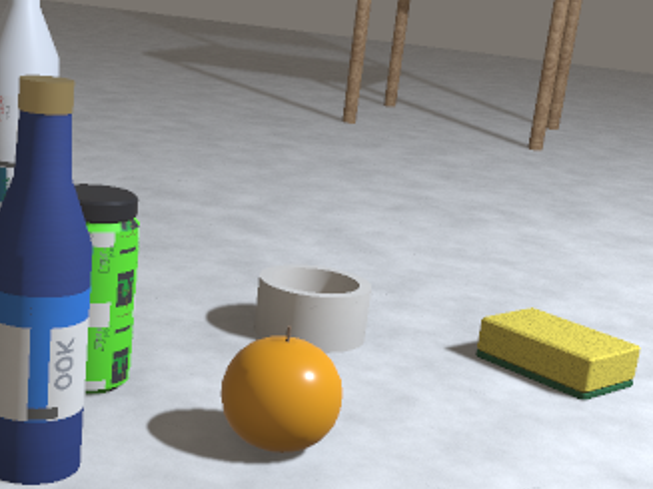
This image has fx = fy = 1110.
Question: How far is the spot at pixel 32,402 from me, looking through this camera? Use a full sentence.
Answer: The spot at pixel 32,402 appears at a camera distance of 614 millimeters.

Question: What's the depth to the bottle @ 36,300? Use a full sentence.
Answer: From the viewpoint of this photo, the bottle @ 36,300 is 600 millimeters away.

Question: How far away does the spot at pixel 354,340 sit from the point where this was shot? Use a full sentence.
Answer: In camera coordinates, the spot at pixel 354,340 has a depth of 929 millimeters.

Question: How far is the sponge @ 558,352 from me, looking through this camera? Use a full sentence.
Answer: The sponge @ 558,352 lies at roughly 890 millimeters from the camera.

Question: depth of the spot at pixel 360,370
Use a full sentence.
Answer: The camera's distance to the spot at pixel 360,370 comes out to 884 millimeters.

